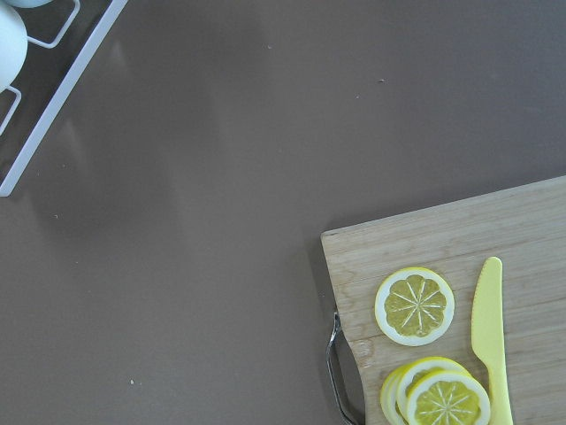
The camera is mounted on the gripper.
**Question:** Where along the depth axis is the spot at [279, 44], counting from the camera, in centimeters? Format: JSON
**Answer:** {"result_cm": 32.5}

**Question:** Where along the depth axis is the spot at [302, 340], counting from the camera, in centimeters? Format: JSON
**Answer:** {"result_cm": 33.6}

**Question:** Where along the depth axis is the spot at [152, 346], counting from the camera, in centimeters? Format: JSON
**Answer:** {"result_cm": 34.8}

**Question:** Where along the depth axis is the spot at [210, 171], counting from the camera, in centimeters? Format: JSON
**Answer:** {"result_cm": 33.5}

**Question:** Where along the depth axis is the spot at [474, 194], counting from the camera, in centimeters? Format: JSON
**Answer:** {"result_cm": 31.9}

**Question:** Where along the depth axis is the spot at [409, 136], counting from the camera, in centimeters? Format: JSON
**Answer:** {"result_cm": 32.1}

